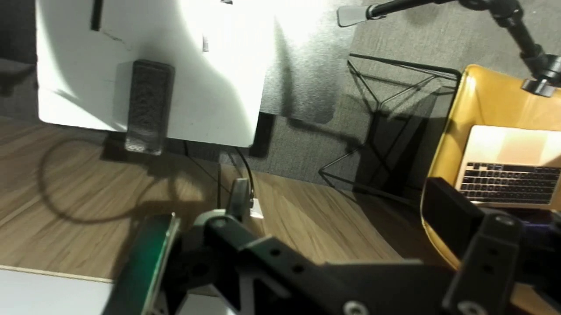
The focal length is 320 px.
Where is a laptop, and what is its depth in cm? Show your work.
Position in the image: (509, 172)
Edge pixels: (507, 208), (513, 128)
Size in pixels = sqrt((513 - 507)^2 + (208 - 128)^2) = 80 px
True size: about 19.7 cm
Distance from the camera = focal length * true size / size in pixels = 320 * 19.7 / 80 = 78.8 cm
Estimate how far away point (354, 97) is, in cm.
142.9
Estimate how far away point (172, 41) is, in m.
0.437
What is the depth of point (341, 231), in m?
1.044
